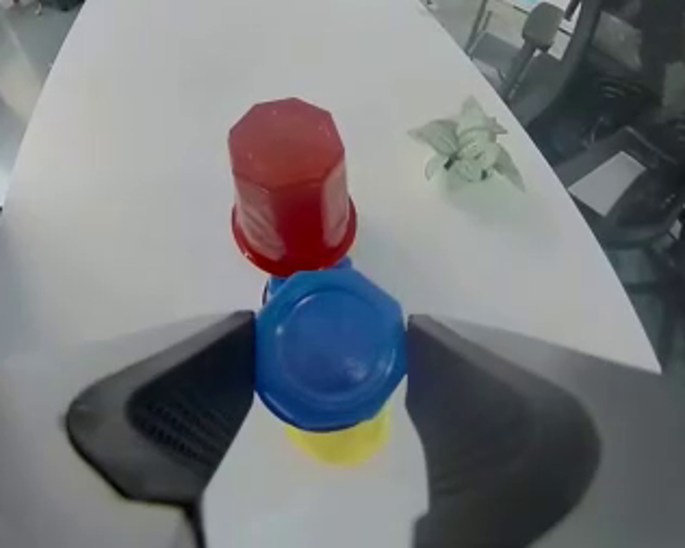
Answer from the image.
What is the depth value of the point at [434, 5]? ~194.4 cm
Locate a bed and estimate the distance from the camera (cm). I can't tell, because I don't see any bed.
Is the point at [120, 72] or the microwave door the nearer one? I can't see the microwave door here.
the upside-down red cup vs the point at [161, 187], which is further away The point at [161, 187]
